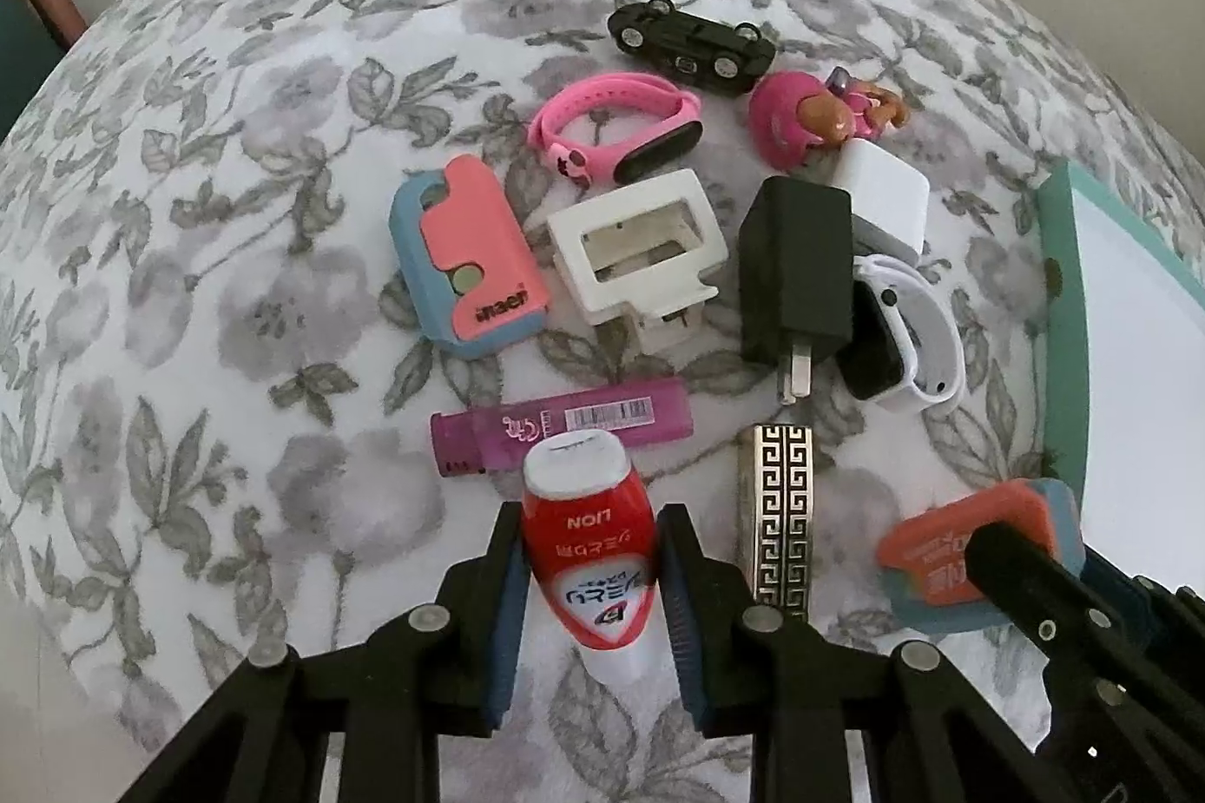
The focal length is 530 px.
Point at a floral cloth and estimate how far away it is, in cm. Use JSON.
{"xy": [178, 376], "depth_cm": 17.7}
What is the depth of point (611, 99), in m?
0.206
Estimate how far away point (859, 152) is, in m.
0.175
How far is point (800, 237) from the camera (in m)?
0.148
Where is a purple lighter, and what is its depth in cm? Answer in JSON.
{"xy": [650, 411], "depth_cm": 16.3}
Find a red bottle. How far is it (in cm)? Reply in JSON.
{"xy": [588, 513], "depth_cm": 9.9}
